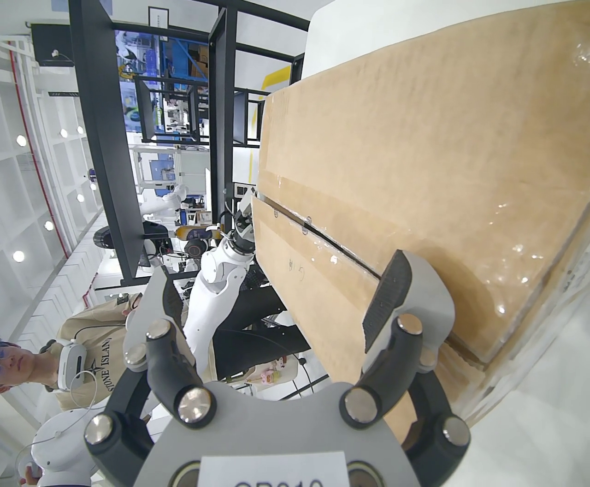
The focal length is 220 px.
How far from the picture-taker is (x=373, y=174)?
0.403 ft

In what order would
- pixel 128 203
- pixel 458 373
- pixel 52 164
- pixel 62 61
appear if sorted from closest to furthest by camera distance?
1. pixel 458 373
2. pixel 128 203
3. pixel 62 61
4. pixel 52 164

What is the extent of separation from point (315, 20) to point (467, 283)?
0.581 metres

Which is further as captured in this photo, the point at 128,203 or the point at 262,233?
the point at 128,203

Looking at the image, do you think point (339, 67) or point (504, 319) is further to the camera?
point (339, 67)

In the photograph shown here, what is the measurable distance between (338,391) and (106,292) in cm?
539.7

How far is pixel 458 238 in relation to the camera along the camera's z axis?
0.277ft

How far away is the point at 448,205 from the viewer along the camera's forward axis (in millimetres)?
87

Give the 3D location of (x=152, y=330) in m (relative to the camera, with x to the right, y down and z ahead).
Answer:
(-0.048, 0.031, 0.076)

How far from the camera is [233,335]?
0.907 metres

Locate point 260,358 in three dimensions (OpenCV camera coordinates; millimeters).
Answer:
(-126, 483, 916)

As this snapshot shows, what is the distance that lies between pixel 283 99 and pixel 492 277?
226 millimetres

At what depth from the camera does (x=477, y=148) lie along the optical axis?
0.076 m

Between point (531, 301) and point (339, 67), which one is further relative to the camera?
point (339, 67)

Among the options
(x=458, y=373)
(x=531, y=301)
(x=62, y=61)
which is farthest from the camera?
(x=62, y=61)

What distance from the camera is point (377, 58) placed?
112 millimetres

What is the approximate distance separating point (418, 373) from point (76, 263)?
18.189 feet

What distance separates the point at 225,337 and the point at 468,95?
97.7cm

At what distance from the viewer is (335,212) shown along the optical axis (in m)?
0.159

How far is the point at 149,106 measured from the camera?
134.9 cm

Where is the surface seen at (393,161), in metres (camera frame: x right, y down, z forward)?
(0.051, -0.040, 0.109)

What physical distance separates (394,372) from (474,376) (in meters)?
0.046

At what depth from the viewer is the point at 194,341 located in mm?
527
